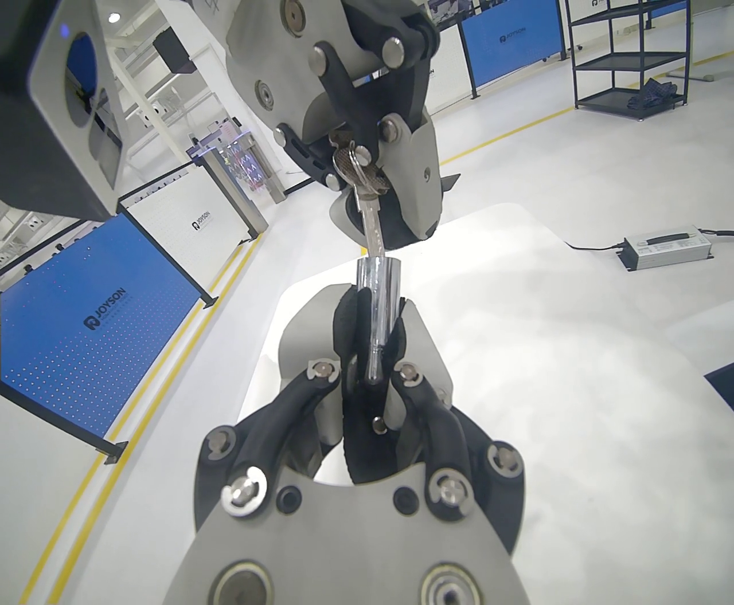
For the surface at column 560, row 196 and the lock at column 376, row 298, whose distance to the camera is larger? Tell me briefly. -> It would be the surface at column 560, row 196.
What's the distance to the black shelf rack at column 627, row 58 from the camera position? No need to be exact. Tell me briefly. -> About 1.8 metres from the camera.
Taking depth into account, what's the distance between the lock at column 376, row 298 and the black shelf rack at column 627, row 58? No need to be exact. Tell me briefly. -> Close to 3.2 metres.
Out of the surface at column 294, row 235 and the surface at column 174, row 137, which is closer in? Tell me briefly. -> The surface at column 294, row 235 is in front.
